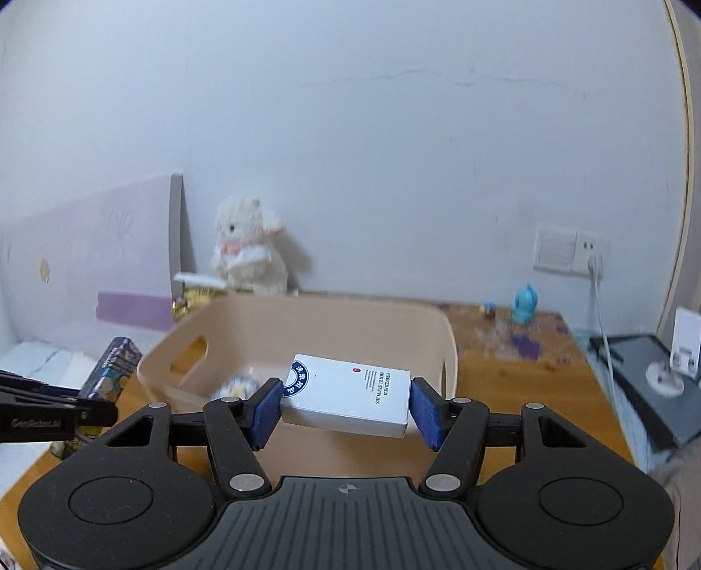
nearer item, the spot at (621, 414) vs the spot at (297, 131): the spot at (621, 414)
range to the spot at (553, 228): 560 millimetres
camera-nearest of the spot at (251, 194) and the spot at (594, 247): the spot at (594, 247)
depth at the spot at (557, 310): 611 millimetres
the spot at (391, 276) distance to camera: 681 millimetres
